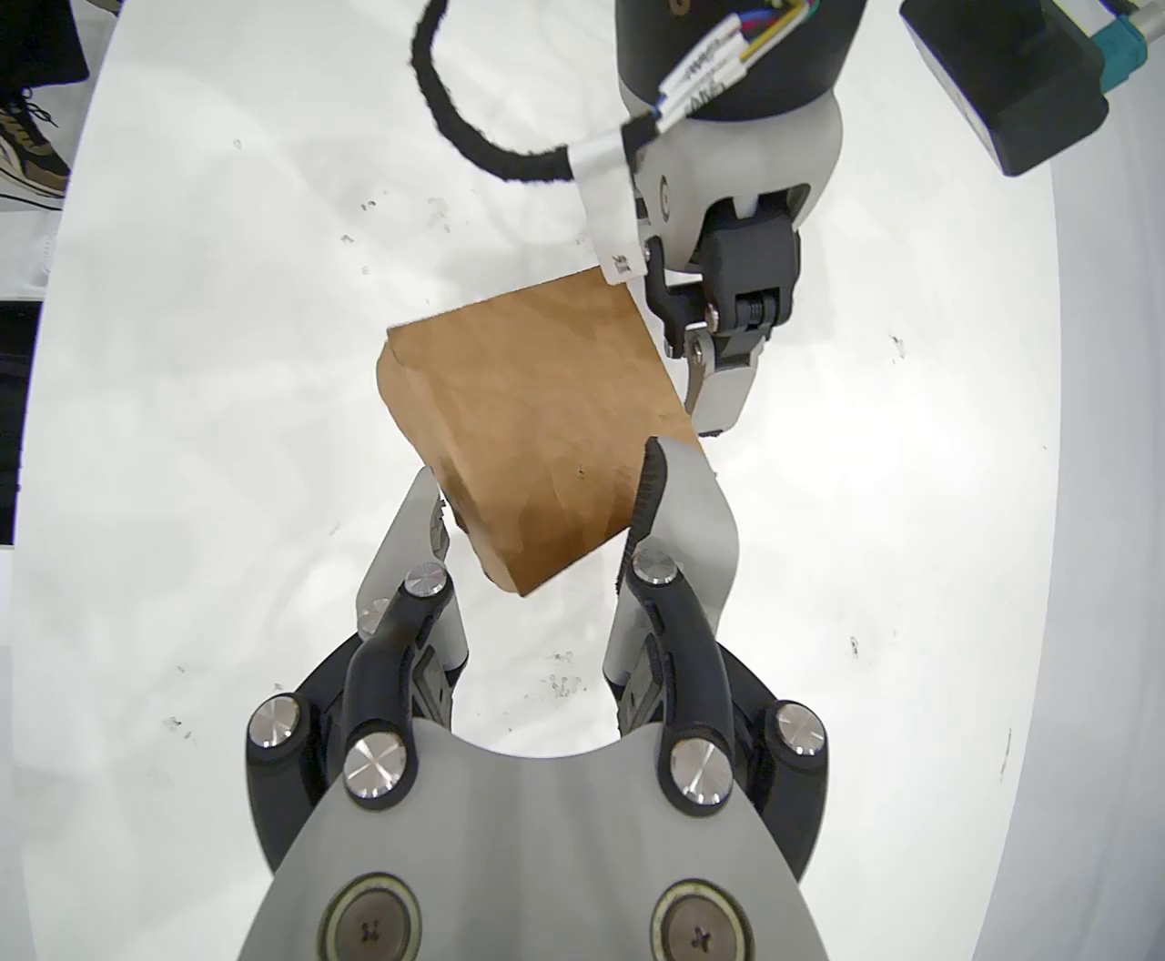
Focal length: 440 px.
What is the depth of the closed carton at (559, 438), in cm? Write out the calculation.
True span ≈ 7.8 cm
Endpoints: (478, 302), (617, 534)
Span in pixels = √((617 − 478)² + (534 − 302)²) = 270 px
Distance from the camera = focal length × true span ÷ span in pixels = 440 × 7.8 ÷ 270 = 12.7 cm
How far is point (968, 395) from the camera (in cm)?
24.7
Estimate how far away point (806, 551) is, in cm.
23.6
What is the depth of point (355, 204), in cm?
21.5
